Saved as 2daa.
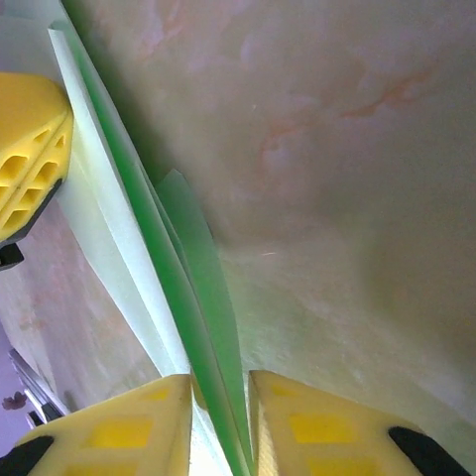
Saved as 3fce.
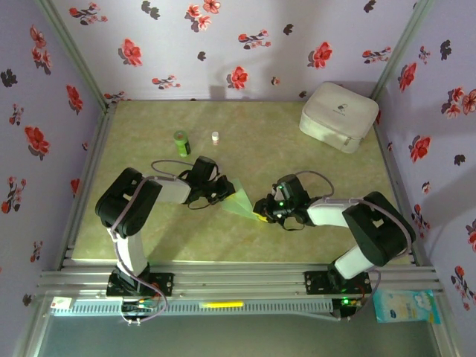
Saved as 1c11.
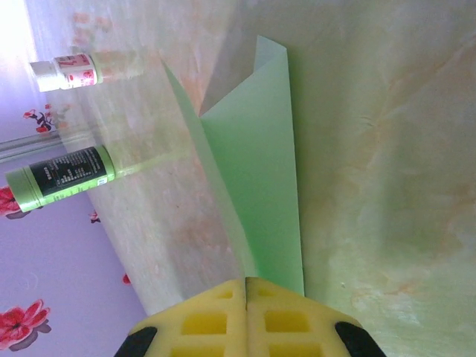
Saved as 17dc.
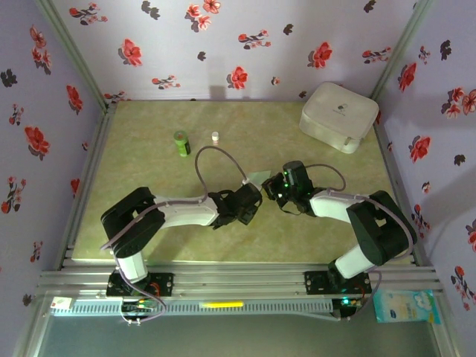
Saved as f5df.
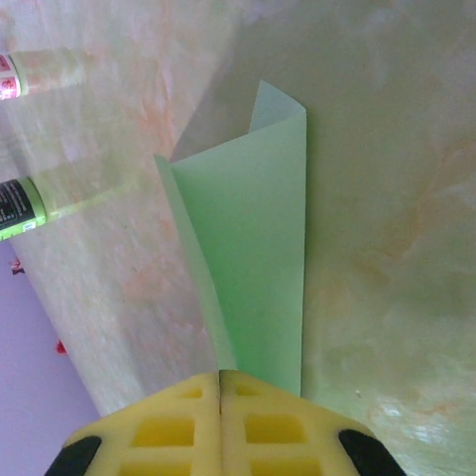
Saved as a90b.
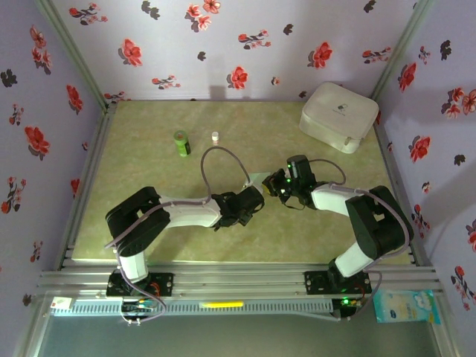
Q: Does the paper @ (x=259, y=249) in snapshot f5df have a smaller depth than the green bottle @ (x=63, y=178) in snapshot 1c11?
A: Yes.
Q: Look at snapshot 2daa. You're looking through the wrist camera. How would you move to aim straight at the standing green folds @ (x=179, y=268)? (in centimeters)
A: Left: 1.1 centimetres, up: 2.0 centimetres.
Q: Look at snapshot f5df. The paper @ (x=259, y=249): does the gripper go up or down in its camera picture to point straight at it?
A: Up.
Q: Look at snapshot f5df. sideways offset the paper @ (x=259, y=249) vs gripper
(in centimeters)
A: Right: 1.3 centimetres.
